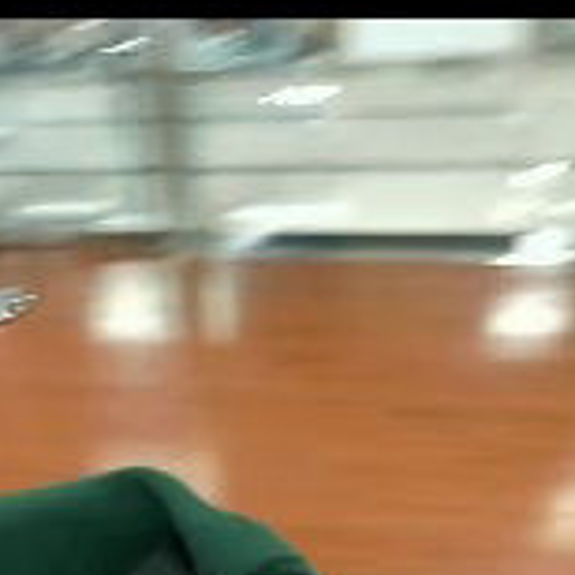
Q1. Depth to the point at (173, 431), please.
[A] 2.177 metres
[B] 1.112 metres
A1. B

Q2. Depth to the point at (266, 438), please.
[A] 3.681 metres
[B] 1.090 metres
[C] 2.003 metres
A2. B

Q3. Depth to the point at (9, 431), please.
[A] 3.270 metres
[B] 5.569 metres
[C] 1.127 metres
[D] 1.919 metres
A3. C

